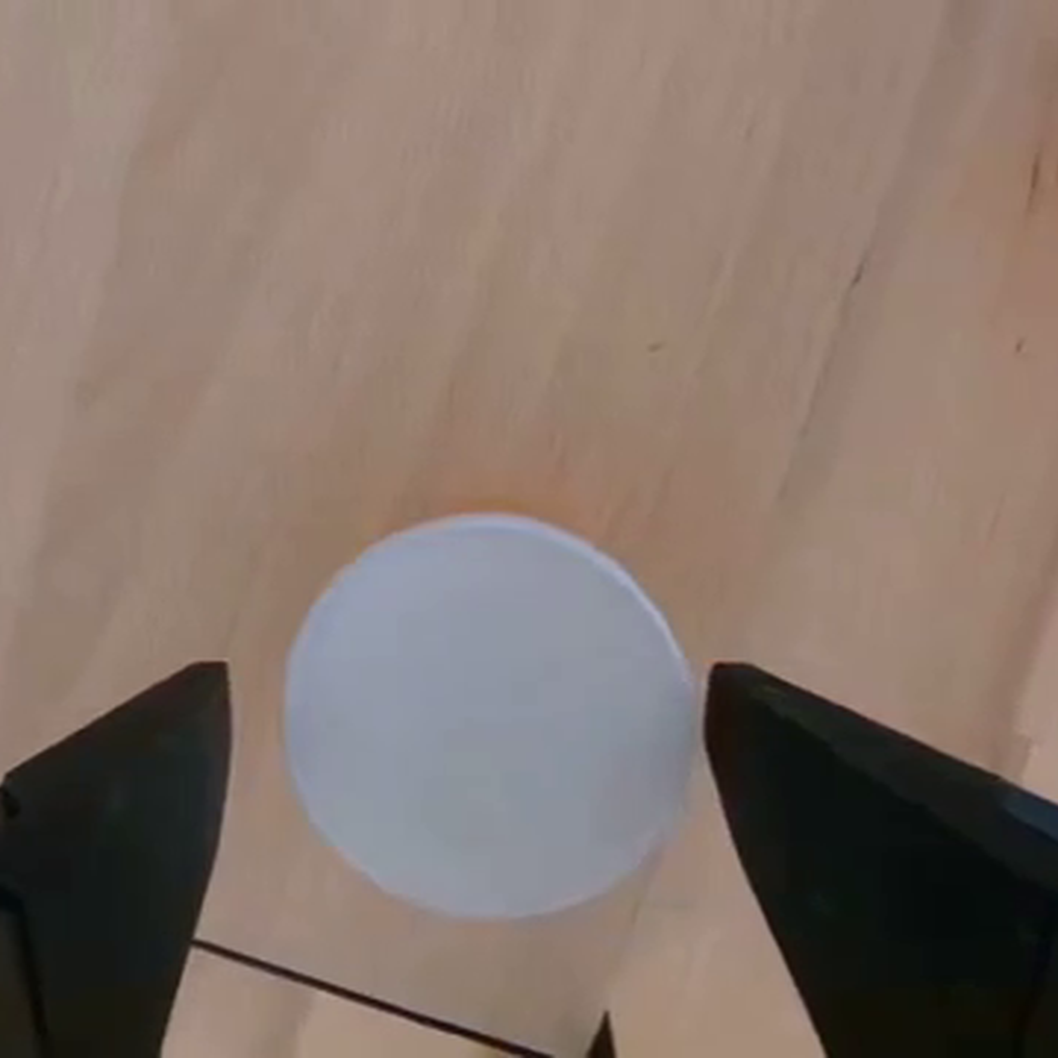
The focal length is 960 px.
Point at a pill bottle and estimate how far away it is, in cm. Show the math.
Position in the image: (483, 715)
Opposite edges: (286, 717), (692, 717)
Span in the image = 692 - 286 = 406 px
Physical span: about 4.3 cm
Depth = focal length * physical span / span in the image = 960 * 4.3 / 406 = 10.2 cm
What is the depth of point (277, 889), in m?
0.226
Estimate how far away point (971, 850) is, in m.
0.065
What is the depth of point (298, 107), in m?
0.202
